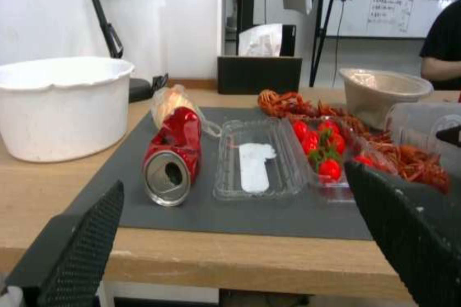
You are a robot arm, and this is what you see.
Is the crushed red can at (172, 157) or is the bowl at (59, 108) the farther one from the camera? bowl
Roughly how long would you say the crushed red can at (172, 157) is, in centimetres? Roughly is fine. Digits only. 13
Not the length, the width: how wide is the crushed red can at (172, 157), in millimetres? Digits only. 61
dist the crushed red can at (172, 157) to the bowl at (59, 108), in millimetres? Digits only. 197
